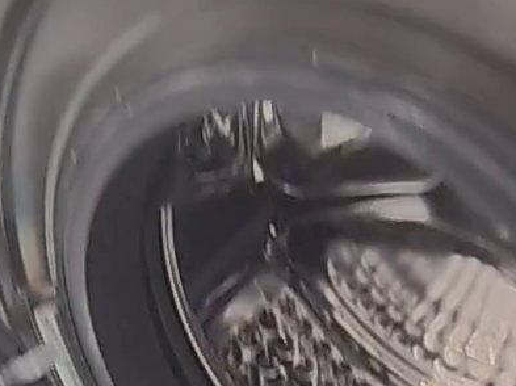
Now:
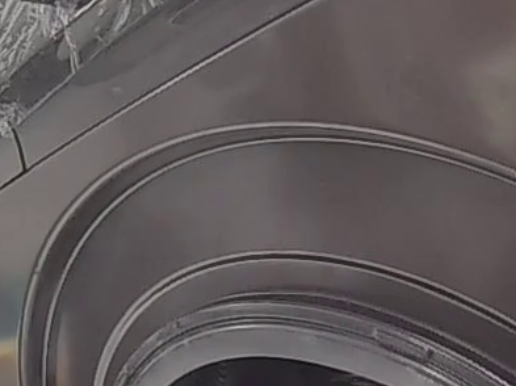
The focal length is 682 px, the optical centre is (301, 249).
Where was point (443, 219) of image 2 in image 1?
out of view
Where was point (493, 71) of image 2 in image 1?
out of view
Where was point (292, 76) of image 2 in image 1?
out of view
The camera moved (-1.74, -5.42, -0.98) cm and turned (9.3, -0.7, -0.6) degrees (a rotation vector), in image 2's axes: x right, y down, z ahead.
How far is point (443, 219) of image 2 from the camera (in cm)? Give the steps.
Match in image 1: out of view, so can't triangulate
Depth by eye ≈ 20.6 cm
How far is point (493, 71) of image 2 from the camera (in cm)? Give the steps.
Match in image 1: out of view, so can't triangulate
Depth by eye ≈ 17.7 cm
